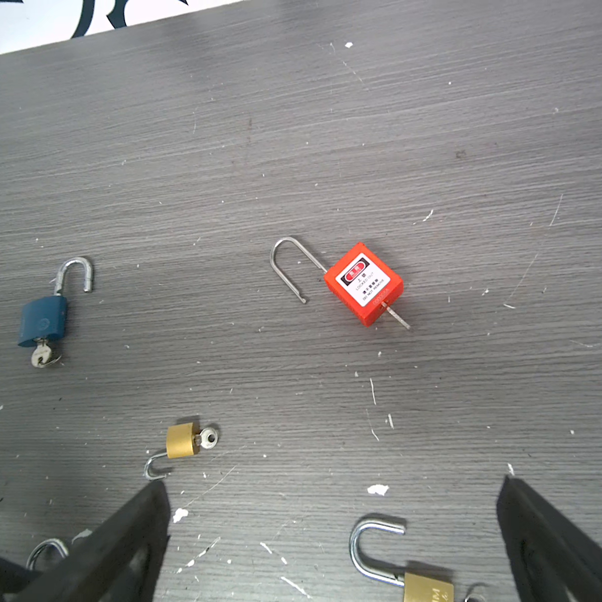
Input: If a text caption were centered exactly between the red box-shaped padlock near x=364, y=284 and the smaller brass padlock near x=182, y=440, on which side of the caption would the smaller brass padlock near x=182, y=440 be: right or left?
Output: Left.
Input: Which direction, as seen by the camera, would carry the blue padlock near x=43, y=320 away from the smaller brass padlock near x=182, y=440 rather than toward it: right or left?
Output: Left.
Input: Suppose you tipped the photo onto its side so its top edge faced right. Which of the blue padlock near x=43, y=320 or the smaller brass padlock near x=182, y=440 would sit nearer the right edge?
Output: The blue padlock.
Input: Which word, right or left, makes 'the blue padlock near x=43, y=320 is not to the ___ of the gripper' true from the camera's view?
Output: Right.
